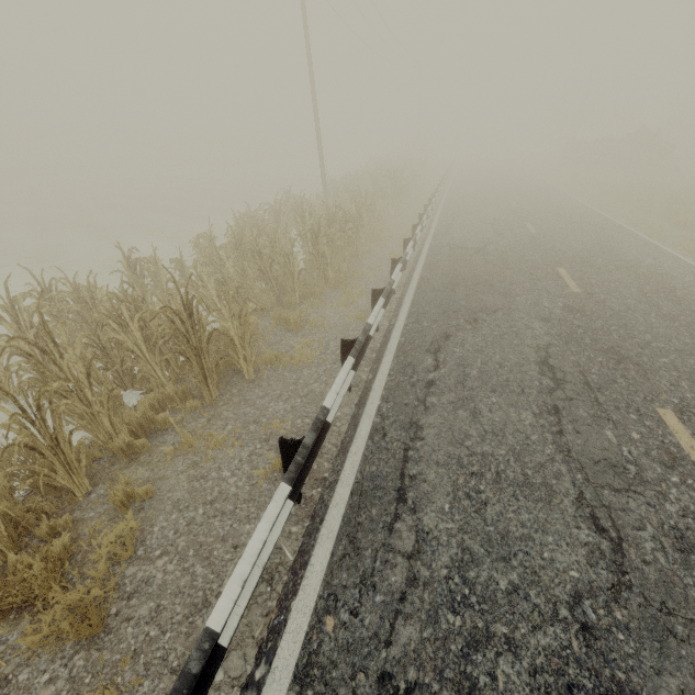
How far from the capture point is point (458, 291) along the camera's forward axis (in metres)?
8.26

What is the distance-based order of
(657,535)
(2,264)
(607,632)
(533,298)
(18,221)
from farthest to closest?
(18,221), (2,264), (533,298), (657,535), (607,632)

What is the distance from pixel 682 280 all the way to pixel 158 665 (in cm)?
1178

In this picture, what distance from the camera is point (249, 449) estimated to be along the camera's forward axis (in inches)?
177

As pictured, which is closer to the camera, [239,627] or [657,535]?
[239,627]

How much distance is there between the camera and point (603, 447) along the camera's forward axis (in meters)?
3.97

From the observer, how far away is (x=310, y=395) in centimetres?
539

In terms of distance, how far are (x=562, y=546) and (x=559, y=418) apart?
1.77 metres

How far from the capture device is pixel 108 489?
3.70 meters

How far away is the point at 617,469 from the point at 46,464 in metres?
6.30

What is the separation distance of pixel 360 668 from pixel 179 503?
2.44 meters

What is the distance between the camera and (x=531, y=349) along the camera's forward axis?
5.83 m

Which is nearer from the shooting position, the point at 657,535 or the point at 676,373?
the point at 657,535

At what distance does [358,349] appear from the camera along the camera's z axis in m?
4.66

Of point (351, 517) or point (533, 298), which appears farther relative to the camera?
point (533, 298)

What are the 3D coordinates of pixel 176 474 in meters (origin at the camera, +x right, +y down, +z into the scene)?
(-2.03, 1.52, 4.17)

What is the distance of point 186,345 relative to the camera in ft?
15.7

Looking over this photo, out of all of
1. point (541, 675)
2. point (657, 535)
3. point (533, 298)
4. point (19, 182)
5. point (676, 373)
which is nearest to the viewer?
point (541, 675)

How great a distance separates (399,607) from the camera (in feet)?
8.98
